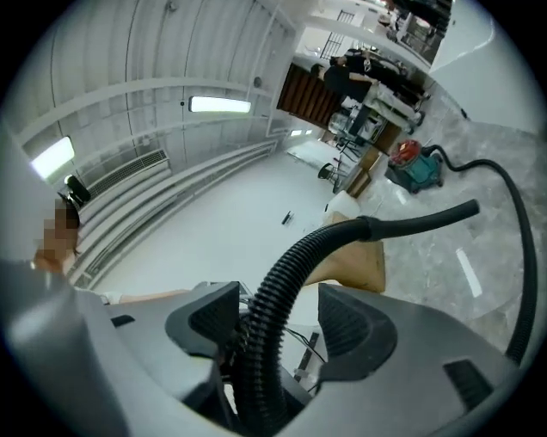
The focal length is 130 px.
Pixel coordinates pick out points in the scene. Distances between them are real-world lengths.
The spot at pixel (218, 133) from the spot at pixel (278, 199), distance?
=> 1.68m
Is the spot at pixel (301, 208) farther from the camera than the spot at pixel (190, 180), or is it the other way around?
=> the spot at pixel (301, 208)
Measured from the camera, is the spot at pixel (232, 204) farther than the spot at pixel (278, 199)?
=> no
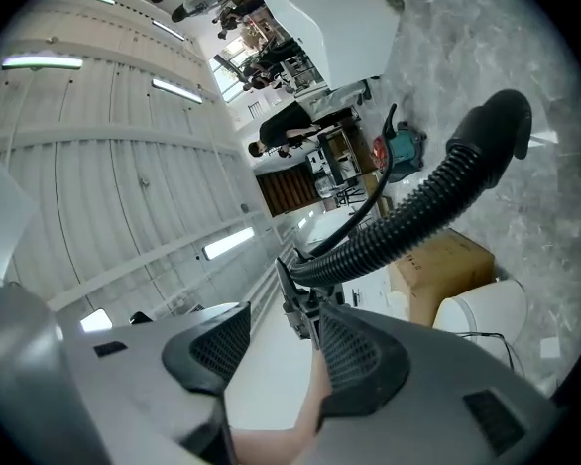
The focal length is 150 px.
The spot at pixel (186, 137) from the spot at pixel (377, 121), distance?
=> 2.94m
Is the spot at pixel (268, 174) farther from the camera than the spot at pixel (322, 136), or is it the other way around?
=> the spot at pixel (268, 174)
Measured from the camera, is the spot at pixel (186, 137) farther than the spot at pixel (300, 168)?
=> no
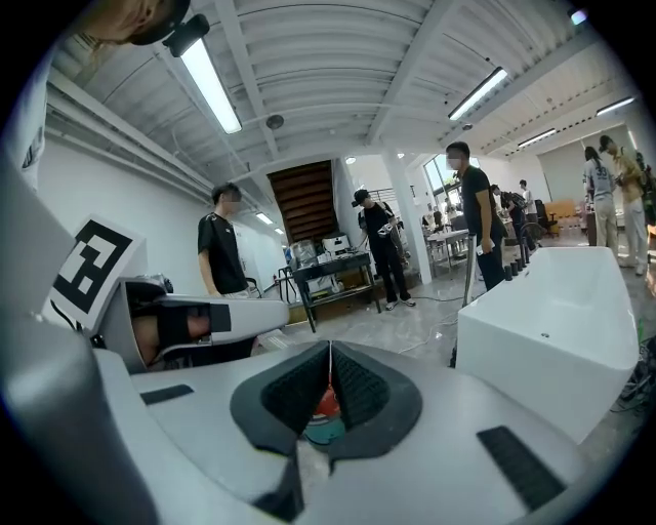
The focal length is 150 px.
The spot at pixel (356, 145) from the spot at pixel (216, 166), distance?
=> 2.39m
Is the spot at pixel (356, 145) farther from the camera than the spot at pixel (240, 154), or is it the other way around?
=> the spot at pixel (356, 145)
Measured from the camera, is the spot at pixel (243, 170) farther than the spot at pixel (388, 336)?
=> yes
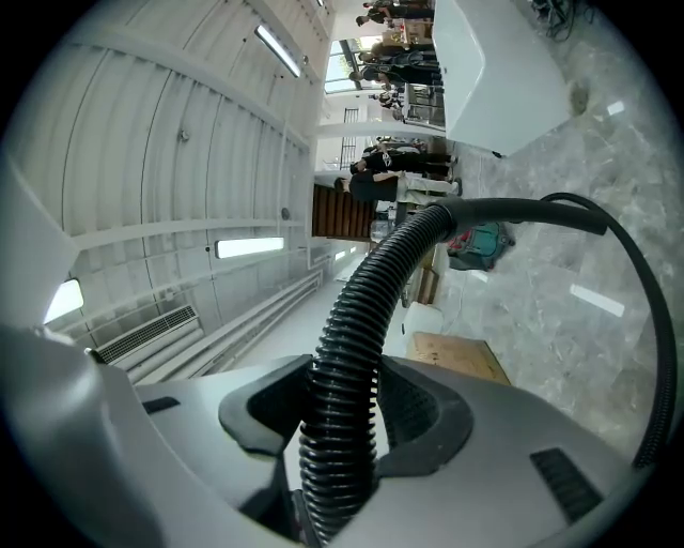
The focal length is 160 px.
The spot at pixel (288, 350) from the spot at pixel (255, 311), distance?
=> 0.69m
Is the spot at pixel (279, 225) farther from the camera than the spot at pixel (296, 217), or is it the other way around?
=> the spot at pixel (296, 217)
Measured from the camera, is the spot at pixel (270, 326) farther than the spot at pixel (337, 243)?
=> no
